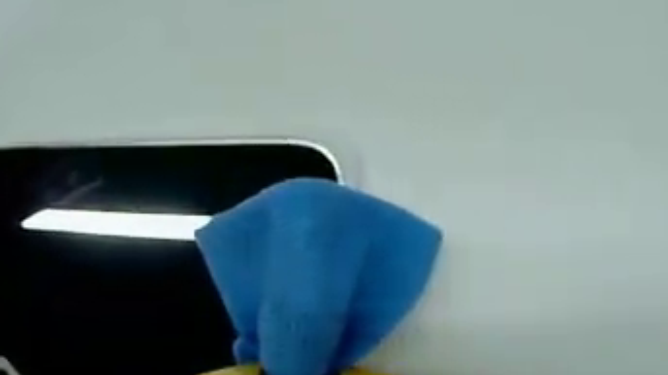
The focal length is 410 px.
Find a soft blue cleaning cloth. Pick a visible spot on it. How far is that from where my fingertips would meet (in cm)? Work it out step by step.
Where the fingertips would meet: pixel (313, 351), depth ~ 12.8 cm
Soft blue cleaning cloth: pixel (319, 267), depth ~ 10.1 cm
Forward = object depth - fingertip depth = 10.1 - 12.8 = -2.7 cm
Right of the fingertips ~ -0.1 cm
Down from the fingertips ~ -3.5 cm
Straight-line distance = sqrt(forward**2 + right**2 + down**2) = sqrt((-2.7)**2 + (-0.1)**2 + (-3.5)**2) = 4.4 cm
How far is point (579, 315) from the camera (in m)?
0.112
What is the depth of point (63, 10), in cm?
22.1
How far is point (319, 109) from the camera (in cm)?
15.7
